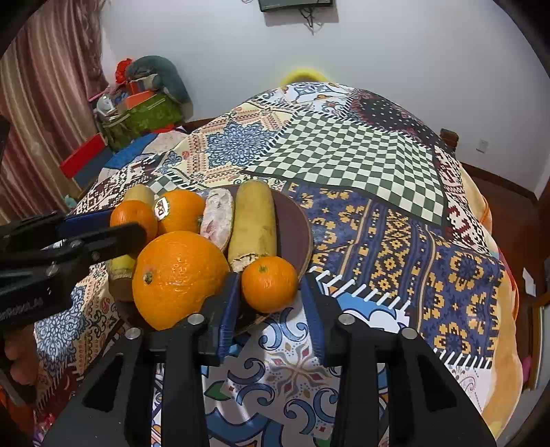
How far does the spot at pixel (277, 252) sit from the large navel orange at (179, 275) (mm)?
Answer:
Approximately 83 mm.
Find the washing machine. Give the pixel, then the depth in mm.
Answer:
Washing machine not found.
